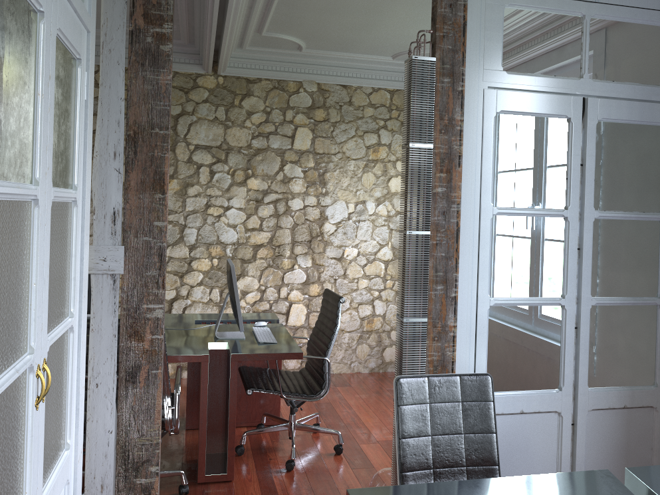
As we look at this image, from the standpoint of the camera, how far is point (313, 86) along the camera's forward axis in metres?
5.50

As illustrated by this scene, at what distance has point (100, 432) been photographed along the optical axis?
99.9 inches

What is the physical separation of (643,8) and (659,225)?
3.59ft

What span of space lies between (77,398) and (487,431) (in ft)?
5.18

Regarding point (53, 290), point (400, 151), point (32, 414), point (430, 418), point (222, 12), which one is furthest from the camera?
point (400, 151)

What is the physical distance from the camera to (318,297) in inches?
223

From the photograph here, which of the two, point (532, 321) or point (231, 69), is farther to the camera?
point (231, 69)

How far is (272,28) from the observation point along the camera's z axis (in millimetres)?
4590

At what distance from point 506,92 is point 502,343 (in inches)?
47.2

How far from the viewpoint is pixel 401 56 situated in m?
5.30

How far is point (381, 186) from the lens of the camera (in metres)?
5.72

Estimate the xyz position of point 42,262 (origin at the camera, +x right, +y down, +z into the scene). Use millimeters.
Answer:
(-770, 40, 1586)

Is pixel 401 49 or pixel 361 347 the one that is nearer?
pixel 401 49

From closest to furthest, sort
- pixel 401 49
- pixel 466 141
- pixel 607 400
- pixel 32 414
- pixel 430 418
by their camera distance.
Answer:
pixel 32 414 → pixel 430 418 → pixel 466 141 → pixel 607 400 → pixel 401 49

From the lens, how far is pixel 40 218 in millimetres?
1539

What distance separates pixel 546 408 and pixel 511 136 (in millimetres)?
1328

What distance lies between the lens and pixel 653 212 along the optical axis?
2.98 meters

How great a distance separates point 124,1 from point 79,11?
0.64m

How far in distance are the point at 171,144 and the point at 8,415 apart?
414cm

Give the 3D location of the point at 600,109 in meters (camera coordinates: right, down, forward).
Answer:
(1.33, -0.68, 2.86)

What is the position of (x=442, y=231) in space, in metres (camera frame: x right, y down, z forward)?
(0.52, -0.07, 2.71)

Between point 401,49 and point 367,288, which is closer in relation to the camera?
point 401,49

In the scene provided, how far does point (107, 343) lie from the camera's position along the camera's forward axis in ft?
8.26
